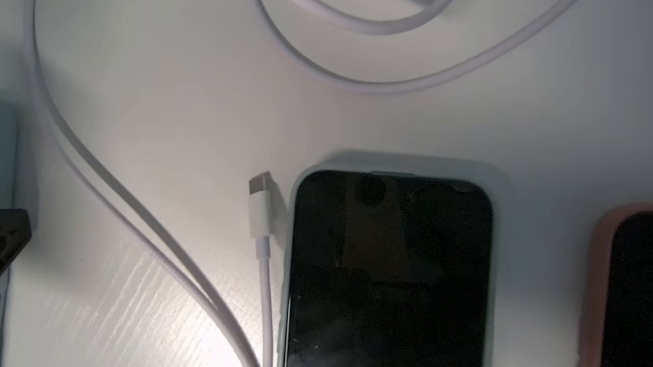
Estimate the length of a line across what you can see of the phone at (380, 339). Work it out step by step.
Real size ≈ 7.5 cm
Opposite edges: (280, 336), (486, 343)
Size in pixels = √((486 - 280)² + (343 - 336)²) = 206 px
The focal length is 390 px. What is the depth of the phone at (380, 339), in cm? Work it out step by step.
Distance = focal length × real size / size in pixels = 390 × 7.5 / 206 = 14.2 cm
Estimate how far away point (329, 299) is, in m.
0.152
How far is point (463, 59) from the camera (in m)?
0.150
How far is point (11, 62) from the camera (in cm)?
19.6
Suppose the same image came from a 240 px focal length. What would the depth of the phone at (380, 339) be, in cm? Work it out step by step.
Distance = focal length × real size / size in pixels = 240 × 7.5 / 206 = 8.7 cm
